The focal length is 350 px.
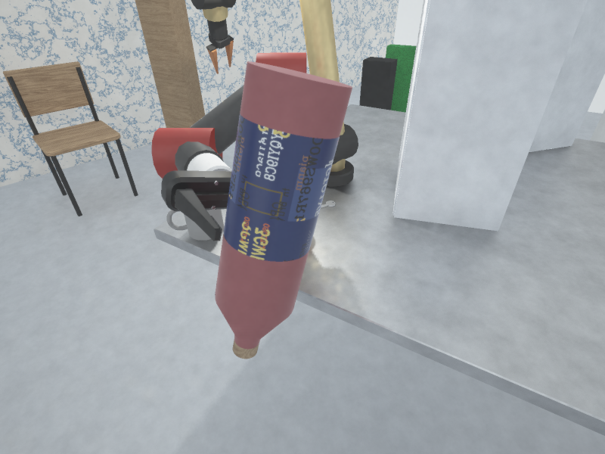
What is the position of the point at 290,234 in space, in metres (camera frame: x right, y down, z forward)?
(-0.010, 0.006, 0.308)

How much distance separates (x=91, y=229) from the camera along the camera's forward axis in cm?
221.6

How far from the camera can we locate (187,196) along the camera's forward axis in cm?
37.5

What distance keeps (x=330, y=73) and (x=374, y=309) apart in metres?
0.561

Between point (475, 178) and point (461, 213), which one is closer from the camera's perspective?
point (475, 178)

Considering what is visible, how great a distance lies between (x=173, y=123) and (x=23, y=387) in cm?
141.0

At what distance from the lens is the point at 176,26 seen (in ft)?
5.431

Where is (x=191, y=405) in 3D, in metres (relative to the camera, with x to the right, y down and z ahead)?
(-0.410, 0.662, 1.293)

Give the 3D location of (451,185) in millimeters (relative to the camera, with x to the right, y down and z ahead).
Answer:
(319, -90, 747)

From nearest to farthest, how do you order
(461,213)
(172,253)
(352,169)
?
(461,213) < (352,169) < (172,253)

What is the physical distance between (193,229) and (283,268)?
481 millimetres

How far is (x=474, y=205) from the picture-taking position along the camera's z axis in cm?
75.9

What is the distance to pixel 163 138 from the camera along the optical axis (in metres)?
0.500

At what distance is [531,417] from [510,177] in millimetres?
1023

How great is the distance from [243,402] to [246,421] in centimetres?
7.0

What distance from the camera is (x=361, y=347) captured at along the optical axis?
1.486 meters

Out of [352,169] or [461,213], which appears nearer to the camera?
[461,213]

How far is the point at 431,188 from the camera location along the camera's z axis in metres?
0.763

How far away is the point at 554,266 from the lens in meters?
0.682

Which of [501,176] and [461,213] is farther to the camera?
[461,213]

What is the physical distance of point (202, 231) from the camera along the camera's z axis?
75.3 centimetres

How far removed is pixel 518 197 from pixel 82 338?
1.753 meters

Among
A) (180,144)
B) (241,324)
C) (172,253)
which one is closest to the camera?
(241,324)
